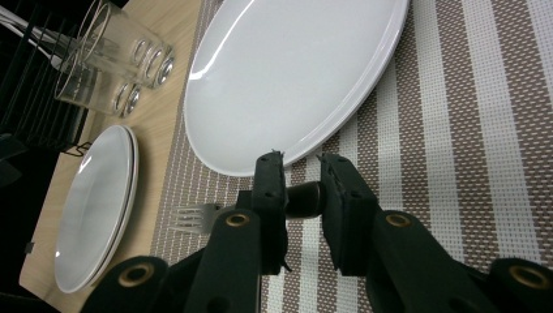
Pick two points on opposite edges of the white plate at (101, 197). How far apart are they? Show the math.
Actual size ~ 19.1 cm
Edges: (70, 291), (124, 127)
Apparent size = sqrt((124 - 70)**2 + (291 - 127)**2) = 173 px
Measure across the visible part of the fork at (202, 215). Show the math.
Actual size ~ 2.3 cm
Edges: (202, 204), (202, 232)
Apparent size = 232 - 204 = 28 px
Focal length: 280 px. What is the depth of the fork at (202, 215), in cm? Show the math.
Distance from the camera = focal length * actual size / apparent size = 280 * 2.3 / 28 = 23.0 cm
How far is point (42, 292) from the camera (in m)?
0.434
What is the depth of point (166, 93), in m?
0.348
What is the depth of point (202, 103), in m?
0.260
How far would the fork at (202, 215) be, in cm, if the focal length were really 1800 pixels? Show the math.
Distance from the camera = focal length * actual size / apparent size = 1800 * 2.3 / 28 = 147.9 cm
